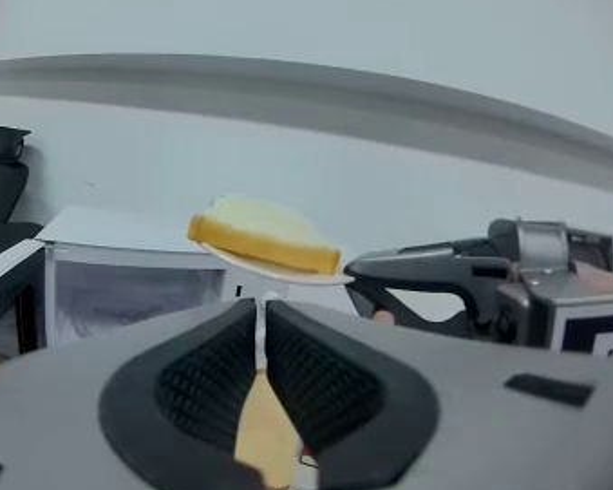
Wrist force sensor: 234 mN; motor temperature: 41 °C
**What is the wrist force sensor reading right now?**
The wrist force sensor reads 234 mN.

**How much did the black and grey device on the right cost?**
Can't tell from the photo.

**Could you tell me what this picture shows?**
A dark gripper in the foreground points toward a white and yellow item that looks like a slice of bread, with another robotic gripper at the right and a pale wall behind.

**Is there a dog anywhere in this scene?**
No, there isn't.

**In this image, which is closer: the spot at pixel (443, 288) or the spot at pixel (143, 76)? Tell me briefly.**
The spot at pixel (443, 288) is closer.

